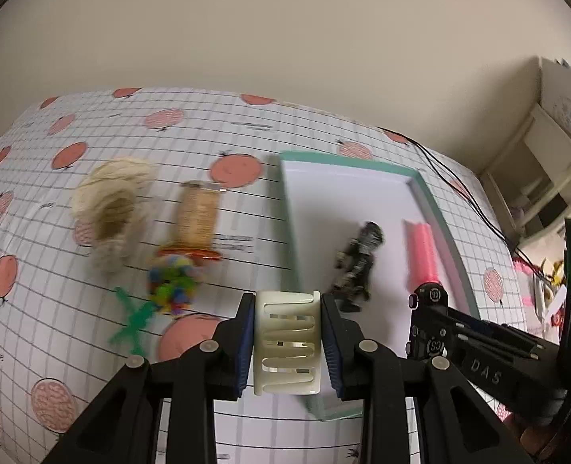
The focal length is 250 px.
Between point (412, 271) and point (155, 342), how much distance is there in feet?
0.968

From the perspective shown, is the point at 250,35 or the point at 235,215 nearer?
the point at 235,215

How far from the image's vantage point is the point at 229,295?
22.0 cm

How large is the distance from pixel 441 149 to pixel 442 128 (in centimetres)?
6.5

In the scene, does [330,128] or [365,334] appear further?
[330,128]

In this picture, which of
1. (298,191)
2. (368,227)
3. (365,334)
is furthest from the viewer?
(298,191)

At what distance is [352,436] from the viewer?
0.164 m

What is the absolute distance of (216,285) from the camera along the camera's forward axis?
0.223m

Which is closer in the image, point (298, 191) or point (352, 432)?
point (352, 432)

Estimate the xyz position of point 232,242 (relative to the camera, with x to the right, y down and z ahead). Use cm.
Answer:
(-5.5, 1.1, 25.1)

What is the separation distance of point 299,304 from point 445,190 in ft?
1.443

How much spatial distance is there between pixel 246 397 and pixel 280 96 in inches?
20.51

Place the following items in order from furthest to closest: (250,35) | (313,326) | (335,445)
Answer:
(250,35)
(335,445)
(313,326)

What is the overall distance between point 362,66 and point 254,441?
60.1 cm

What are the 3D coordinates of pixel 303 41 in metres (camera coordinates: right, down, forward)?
(0.035, -0.370, 0.371)

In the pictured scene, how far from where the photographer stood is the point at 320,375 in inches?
3.88

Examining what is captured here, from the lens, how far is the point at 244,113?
15.18 inches

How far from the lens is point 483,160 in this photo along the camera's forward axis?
1.694 feet

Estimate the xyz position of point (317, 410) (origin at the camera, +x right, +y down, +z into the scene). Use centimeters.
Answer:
(2.5, 14.2, 15.7)

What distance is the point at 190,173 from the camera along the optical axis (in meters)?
0.290

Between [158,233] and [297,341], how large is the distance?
0.202 m

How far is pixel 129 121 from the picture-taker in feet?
1.083

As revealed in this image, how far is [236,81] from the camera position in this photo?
44.0 cm
